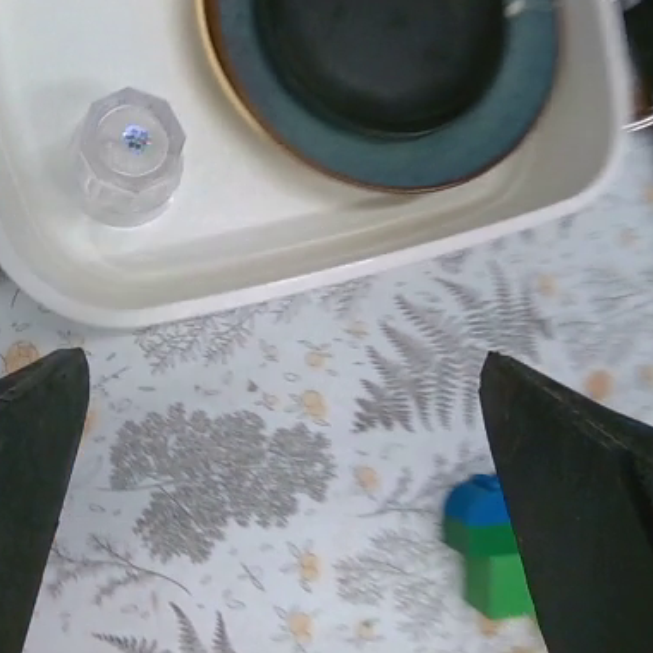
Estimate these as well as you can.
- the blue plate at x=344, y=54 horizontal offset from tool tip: 0.031 metres to the right.
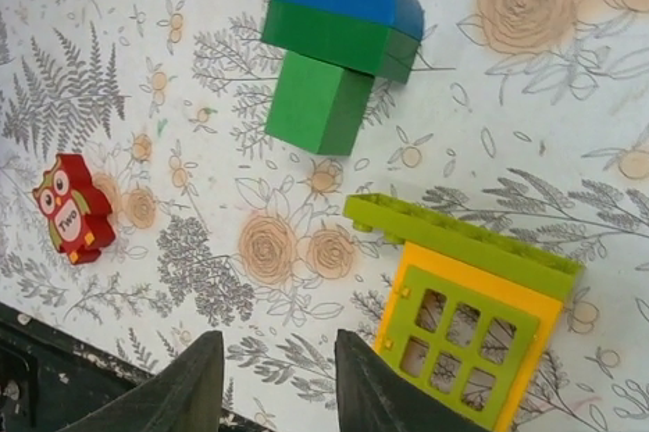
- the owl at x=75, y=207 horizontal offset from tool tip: 0.143 metres to the left.
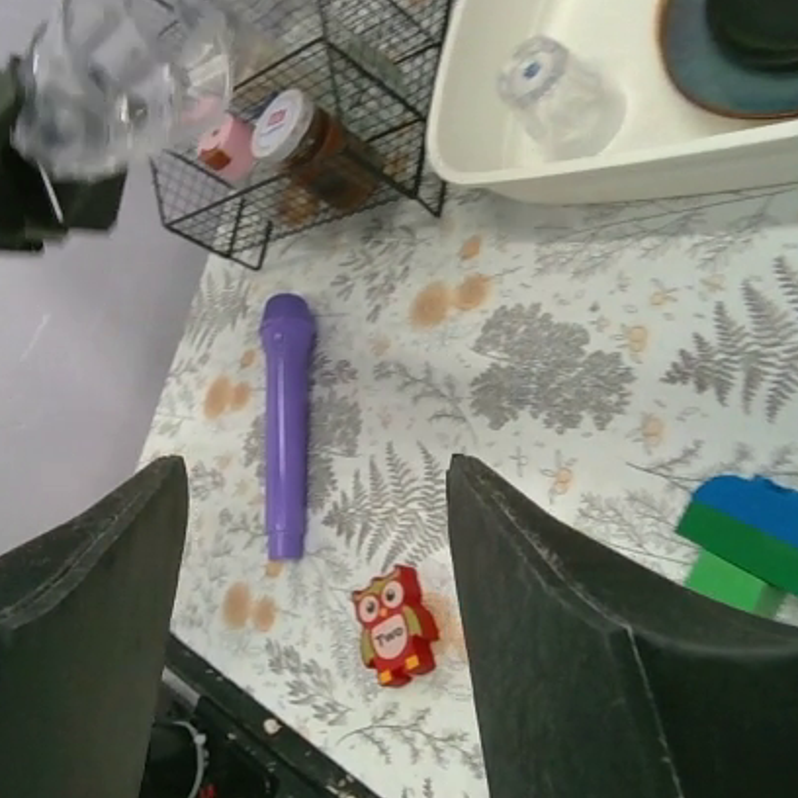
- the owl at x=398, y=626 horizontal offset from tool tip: 0.050 metres to the right.
